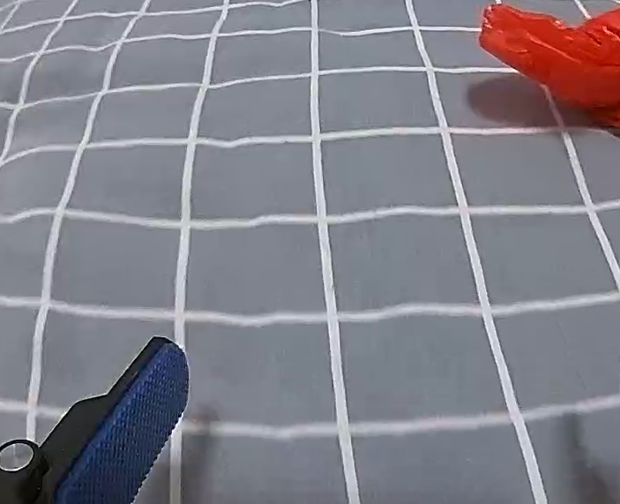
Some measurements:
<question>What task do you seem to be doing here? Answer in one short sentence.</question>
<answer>I seem to be reaching to pick up or move the crumpled red item on the fabric.</answer>
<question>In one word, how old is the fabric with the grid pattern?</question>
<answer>Unknown</answer>
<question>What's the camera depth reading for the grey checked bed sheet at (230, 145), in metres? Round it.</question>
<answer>about 0.21 m</answer>
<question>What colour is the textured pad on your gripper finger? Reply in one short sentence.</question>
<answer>The textured pad is blue.</answer>
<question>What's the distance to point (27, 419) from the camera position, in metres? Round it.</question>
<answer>about 0.15 m</answer>
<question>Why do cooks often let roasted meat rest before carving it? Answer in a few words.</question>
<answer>To keep it juicy</answer>
